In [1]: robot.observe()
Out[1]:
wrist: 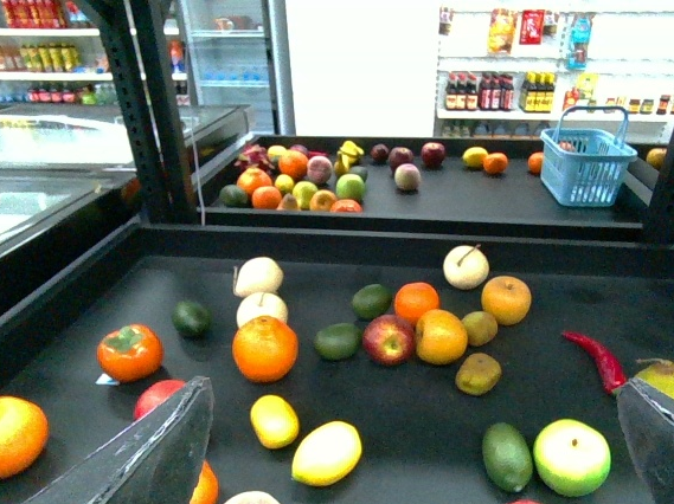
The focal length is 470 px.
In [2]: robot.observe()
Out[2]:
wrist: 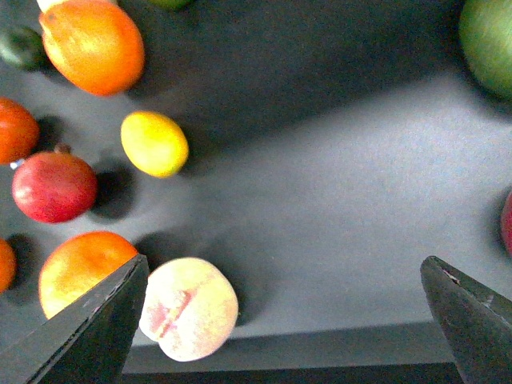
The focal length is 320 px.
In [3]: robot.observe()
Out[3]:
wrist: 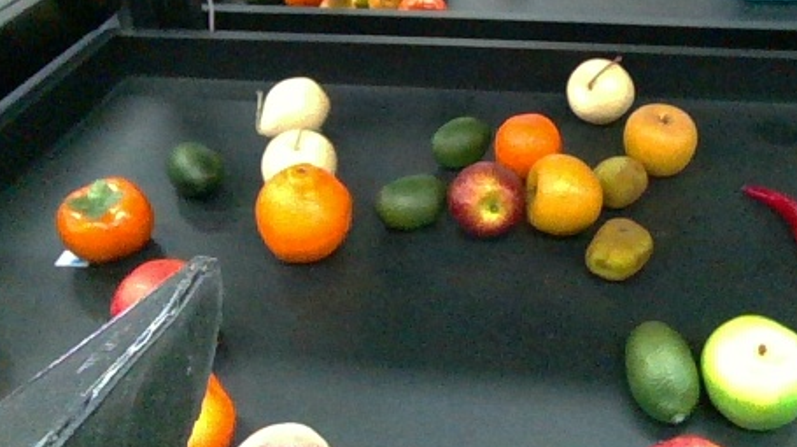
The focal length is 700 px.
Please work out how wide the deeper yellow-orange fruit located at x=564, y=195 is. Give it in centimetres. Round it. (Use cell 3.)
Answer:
8 cm
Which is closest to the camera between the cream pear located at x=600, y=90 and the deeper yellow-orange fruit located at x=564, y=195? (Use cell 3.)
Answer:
The deeper yellow-orange fruit
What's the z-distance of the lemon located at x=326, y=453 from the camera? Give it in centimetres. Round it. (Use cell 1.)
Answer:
55 cm
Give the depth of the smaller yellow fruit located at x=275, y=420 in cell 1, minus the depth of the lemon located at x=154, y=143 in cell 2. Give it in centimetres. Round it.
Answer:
31 cm
